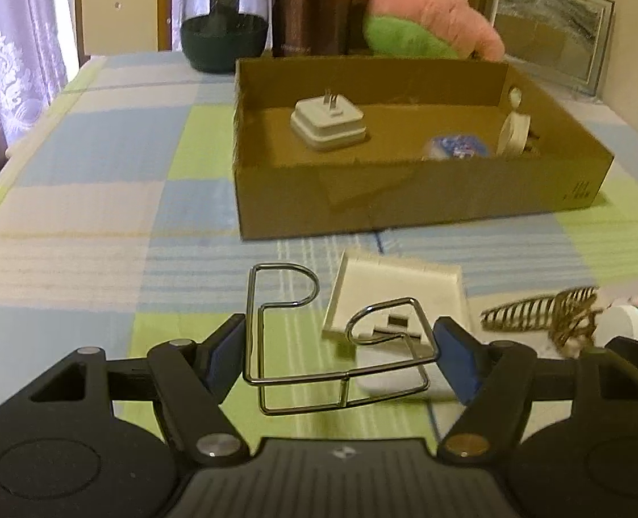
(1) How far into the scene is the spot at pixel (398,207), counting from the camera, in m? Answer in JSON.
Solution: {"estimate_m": 0.313}
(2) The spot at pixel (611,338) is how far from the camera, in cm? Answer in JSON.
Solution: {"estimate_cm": 16.2}
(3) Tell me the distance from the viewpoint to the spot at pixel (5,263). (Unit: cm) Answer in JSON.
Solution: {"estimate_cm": 27.9}
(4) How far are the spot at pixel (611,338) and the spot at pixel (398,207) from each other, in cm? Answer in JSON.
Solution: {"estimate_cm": 18.6}
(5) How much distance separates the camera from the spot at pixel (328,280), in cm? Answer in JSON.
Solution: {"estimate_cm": 29.4}
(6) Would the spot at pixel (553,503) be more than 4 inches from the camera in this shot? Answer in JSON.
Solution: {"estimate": false}
